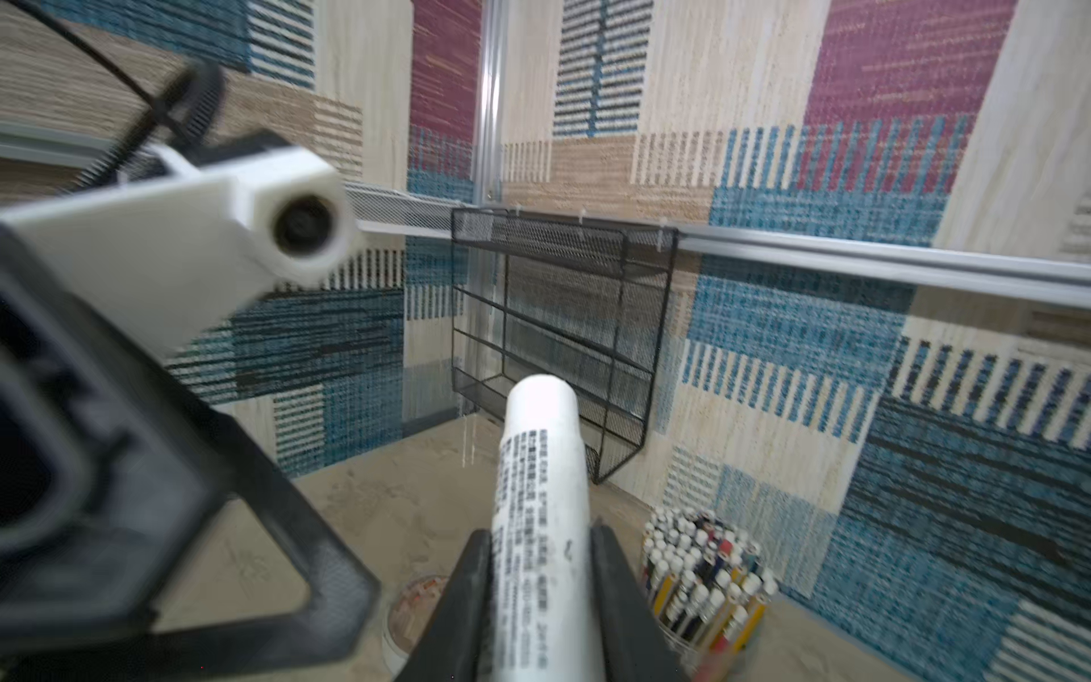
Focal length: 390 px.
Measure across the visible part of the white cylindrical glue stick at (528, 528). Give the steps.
Physical span ~ 2.2 cm
Opposite edges: (492, 528), (589, 528)
Span in the image = 589 - 492 = 97 px
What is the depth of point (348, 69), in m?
0.544
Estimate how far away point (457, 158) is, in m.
0.705
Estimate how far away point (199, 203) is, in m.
0.110
